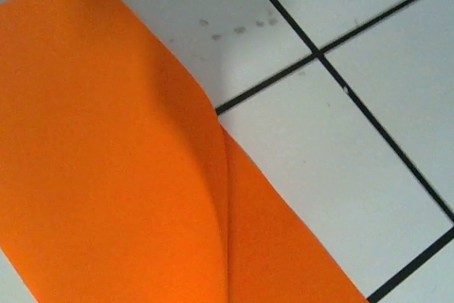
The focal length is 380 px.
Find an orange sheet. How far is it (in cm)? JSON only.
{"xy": [140, 226], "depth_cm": 14.5}
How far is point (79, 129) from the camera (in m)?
0.152
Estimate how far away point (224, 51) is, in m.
0.171
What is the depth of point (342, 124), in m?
0.167
